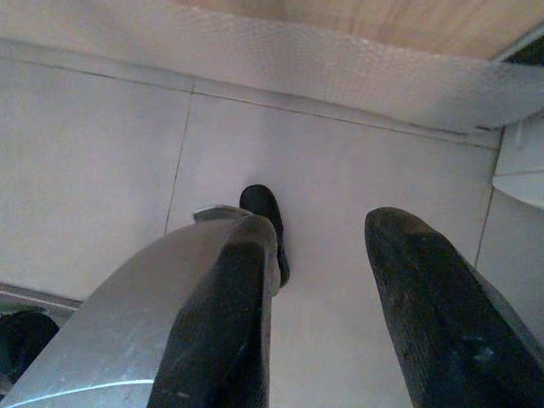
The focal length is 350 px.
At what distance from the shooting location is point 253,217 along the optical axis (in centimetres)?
9.2

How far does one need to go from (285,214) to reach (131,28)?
15.07 inches

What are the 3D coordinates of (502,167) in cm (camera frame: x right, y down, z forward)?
(39.8, -5.7, 57.0)

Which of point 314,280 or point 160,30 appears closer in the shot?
point 160,30

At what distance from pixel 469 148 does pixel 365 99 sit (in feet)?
0.767

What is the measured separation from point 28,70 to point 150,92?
24.8cm

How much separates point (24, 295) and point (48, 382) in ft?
2.405

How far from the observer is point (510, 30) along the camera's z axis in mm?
304

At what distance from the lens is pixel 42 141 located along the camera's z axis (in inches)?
26.50

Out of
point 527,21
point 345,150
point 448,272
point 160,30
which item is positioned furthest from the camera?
point 345,150

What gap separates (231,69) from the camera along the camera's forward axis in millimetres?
516

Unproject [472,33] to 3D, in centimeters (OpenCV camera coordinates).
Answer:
(19.4, -15.9, 31.9)

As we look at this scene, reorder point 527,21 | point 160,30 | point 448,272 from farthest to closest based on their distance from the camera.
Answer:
point 160,30
point 527,21
point 448,272

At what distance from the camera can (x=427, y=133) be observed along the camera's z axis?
603mm

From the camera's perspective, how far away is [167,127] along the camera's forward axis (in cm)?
65.4

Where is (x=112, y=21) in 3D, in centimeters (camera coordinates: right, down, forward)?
(-21.4, -24.6, 46.5)

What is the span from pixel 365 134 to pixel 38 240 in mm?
677

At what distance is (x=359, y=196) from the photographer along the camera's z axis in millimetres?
620

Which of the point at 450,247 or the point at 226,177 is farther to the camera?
the point at 226,177

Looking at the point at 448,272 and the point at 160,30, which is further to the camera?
the point at 160,30

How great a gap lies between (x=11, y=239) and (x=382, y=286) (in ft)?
2.697

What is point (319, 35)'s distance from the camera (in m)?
0.382

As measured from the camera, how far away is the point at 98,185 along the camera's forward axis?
67.1 cm
